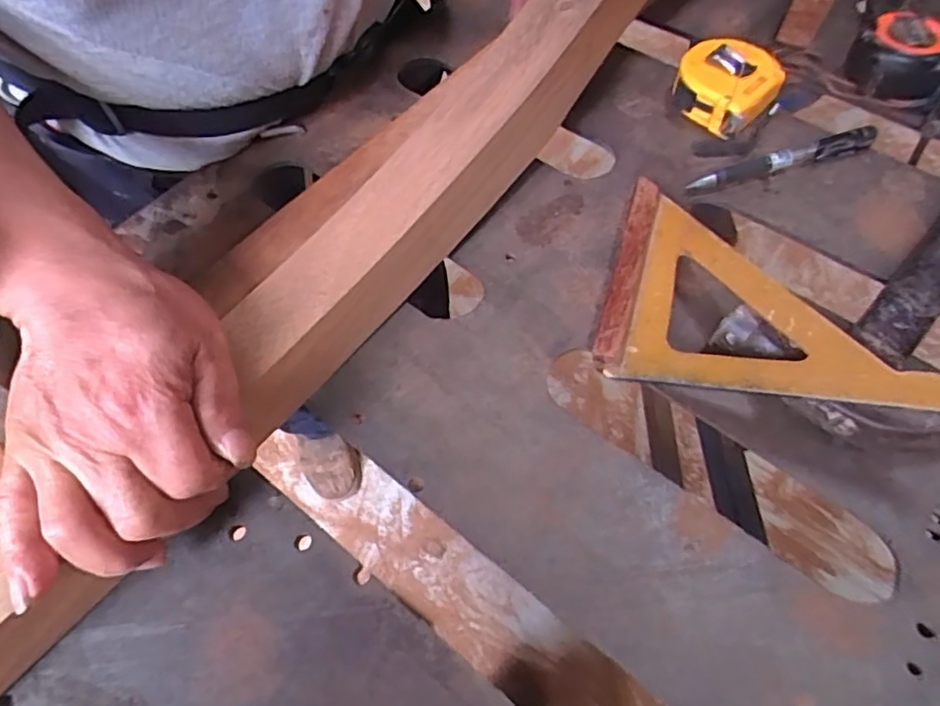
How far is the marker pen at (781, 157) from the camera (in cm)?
42.3
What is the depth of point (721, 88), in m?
0.43
